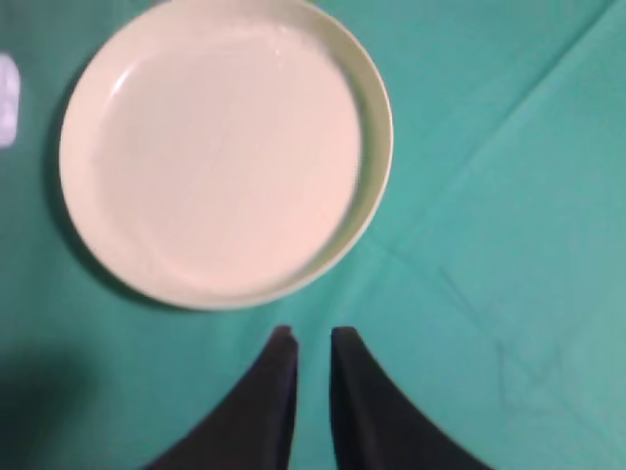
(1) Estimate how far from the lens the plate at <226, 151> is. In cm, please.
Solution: ~30.5 cm
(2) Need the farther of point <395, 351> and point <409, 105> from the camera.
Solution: Point <409, 105>
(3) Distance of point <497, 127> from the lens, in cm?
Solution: ~31.2 cm
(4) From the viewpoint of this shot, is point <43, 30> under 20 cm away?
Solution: No
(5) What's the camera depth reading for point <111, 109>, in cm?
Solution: ~31.2 cm
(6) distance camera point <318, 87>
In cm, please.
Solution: ~31.7 cm
